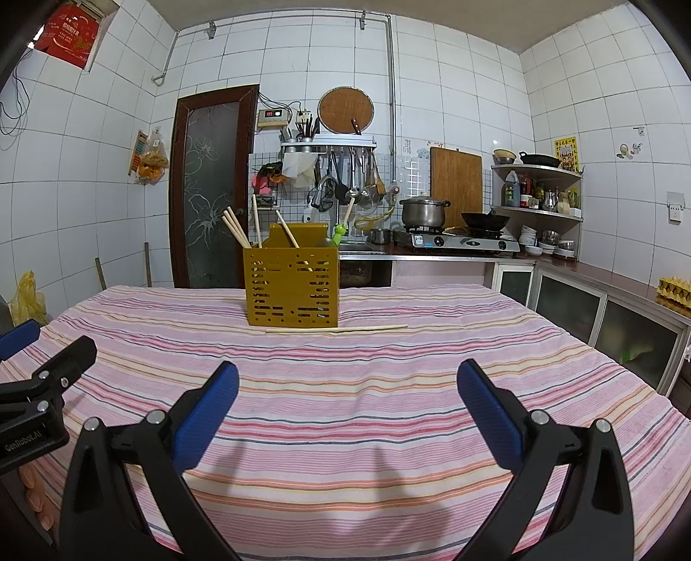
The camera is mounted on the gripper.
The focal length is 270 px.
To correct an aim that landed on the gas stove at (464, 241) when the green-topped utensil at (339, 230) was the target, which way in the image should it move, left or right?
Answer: Left.
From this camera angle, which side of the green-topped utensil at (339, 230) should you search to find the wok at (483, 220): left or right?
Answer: Right.
